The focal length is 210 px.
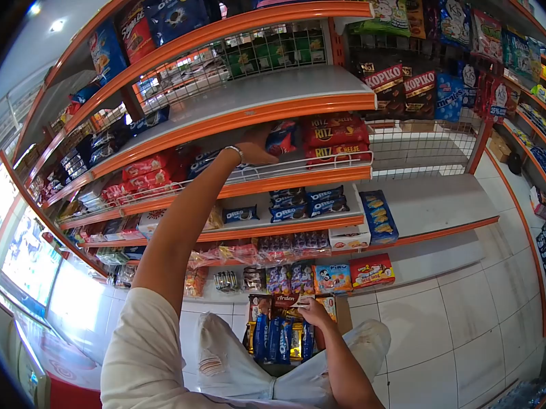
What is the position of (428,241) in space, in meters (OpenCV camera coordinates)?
(0.698, 0.167, 0.747)

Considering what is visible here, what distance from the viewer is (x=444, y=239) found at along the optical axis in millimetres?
735

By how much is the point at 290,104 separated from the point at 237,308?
1.06 metres

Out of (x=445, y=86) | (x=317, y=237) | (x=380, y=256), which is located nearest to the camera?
(x=445, y=86)

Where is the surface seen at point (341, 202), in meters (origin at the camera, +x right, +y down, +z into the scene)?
(0.215, -0.008, 0.640)

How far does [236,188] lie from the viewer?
0.56m

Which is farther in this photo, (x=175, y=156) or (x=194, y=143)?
(x=194, y=143)

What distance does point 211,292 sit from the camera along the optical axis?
1068mm

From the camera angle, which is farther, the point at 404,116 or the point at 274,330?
the point at 274,330

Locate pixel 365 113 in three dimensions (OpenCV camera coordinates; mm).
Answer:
(271, -275, 541)

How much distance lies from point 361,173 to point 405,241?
46.5cm

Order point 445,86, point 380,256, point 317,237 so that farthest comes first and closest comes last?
point 380,256 → point 317,237 → point 445,86

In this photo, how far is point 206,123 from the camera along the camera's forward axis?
418 millimetres

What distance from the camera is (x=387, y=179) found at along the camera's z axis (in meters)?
0.99

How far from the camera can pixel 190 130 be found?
42.5 cm

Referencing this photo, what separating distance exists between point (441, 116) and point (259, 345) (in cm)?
102.8

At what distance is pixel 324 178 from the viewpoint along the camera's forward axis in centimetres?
52.2

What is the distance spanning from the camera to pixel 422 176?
3.118 feet

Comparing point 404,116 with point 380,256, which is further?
point 380,256

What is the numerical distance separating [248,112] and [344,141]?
0.799 feet

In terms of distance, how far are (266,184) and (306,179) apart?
10.3cm

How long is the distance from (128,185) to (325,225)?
68.7 cm

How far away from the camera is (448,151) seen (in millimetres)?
793
